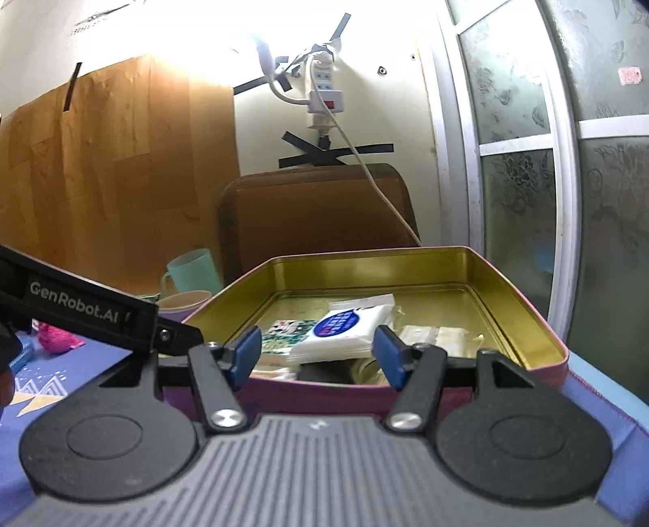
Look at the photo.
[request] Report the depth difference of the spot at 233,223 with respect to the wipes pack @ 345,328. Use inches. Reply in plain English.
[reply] Something like 10.1 inches.
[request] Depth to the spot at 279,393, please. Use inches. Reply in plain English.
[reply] Approximately 6.1 inches.
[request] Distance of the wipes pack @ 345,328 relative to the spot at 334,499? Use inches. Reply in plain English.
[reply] I'd say 8.8 inches.
